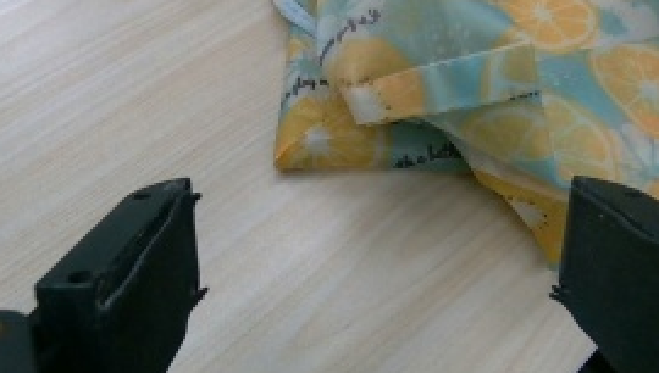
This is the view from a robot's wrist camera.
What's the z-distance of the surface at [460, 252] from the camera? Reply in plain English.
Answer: From the lens, the surface at [460, 252] is about 18.8 centimetres away.
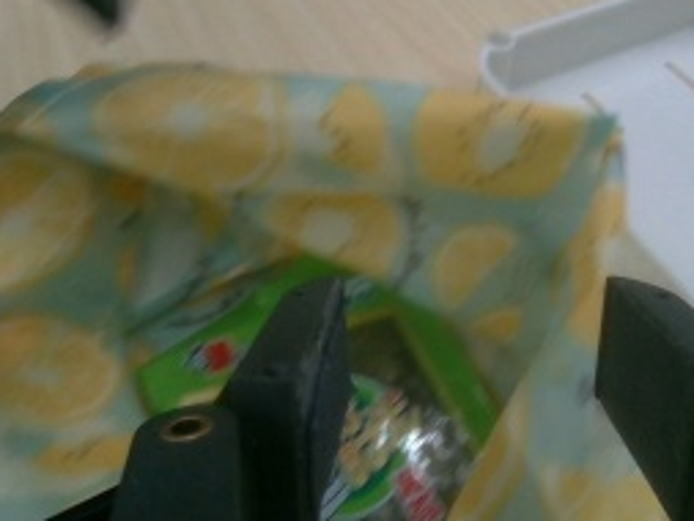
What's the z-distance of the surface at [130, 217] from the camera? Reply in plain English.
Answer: From the lens, the surface at [130, 217] is about 22.9 centimetres away.
